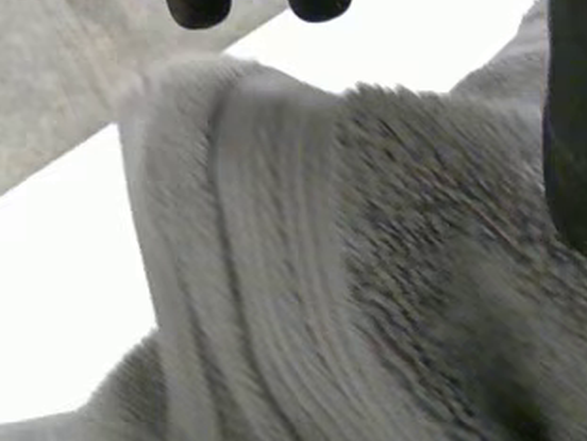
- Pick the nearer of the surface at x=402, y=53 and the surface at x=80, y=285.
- The surface at x=80, y=285.
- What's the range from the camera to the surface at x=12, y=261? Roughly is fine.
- 21 inches.
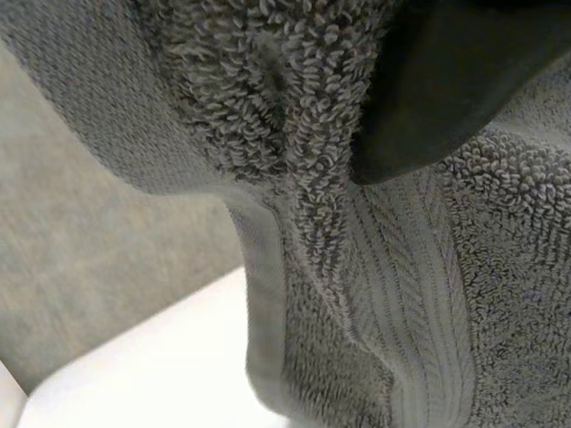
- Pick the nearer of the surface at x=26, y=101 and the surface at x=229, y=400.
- The surface at x=229, y=400.
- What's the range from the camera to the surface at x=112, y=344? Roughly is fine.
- 27 inches.
